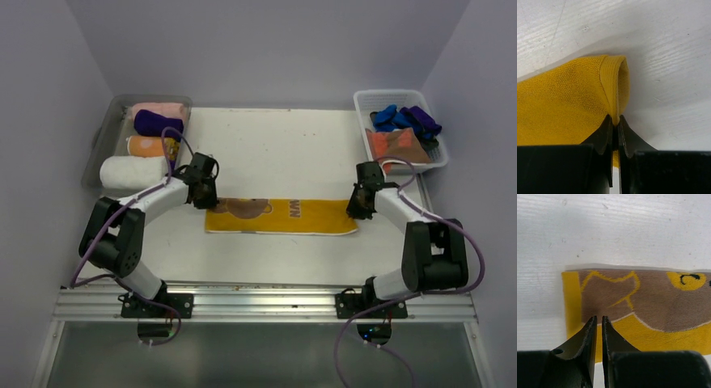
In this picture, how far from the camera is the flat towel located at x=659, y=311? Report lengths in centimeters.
19
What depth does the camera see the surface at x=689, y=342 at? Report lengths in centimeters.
22
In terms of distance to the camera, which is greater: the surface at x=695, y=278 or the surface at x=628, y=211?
surface at x=695, y=278
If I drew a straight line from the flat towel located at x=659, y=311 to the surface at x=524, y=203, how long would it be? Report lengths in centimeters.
17
